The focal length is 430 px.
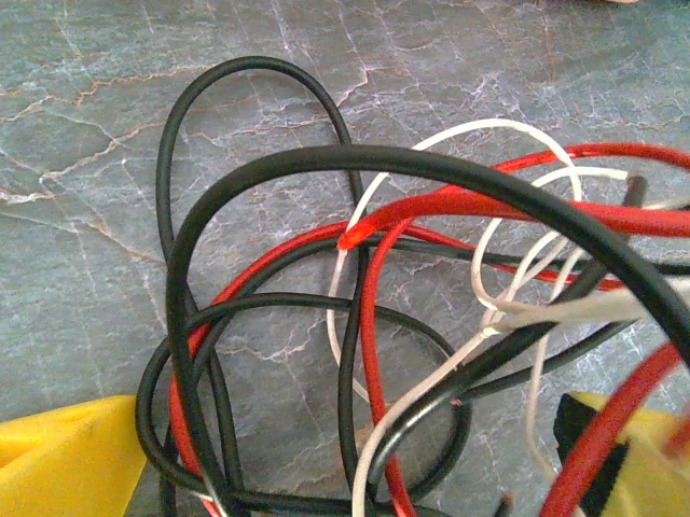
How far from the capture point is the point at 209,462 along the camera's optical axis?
0.248 ft

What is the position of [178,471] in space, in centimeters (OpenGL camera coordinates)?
(-3.1, -4.1, -8.2)

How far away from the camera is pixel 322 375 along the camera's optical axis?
11.0 centimetres

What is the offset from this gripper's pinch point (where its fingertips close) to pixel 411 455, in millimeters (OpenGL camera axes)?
(18, -18, -20)

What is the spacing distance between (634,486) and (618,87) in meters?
0.161

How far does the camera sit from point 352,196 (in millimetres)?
123

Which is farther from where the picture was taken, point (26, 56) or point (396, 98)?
point (396, 98)

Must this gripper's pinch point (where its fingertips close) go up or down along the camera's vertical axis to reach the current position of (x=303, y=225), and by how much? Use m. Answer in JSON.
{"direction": "up", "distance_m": 0.044}

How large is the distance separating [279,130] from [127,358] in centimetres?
7.1

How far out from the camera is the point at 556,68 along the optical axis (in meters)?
0.161

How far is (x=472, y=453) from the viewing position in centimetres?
11.9

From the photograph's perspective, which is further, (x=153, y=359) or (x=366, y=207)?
(x=366, y=207)

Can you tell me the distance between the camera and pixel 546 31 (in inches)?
6.45

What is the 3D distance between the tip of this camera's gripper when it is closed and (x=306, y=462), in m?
0.022

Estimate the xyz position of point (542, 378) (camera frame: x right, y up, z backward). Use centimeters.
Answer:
(6.3, -3.7, -13.1)

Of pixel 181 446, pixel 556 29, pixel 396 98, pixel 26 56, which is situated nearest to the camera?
pixel 181 446

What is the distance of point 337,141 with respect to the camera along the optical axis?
0.126 metres

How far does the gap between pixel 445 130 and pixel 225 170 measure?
73 millimetres

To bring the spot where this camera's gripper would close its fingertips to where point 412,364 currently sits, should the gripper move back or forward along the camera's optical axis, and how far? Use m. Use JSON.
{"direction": "forward", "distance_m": 0.025}

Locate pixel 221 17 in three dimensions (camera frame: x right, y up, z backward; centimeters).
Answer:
(-3.4, 7.0, -12.2)

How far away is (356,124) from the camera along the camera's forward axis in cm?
12.9

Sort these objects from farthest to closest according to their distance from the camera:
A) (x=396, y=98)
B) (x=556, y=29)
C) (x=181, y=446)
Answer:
(x=556, y=29) → (x=396, y=98) → (x=181, y=446)

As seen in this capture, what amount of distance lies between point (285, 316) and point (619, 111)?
0.514 ft

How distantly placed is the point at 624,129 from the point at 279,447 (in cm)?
17.3

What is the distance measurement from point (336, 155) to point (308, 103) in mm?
81

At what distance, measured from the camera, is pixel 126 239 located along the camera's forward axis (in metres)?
0.102
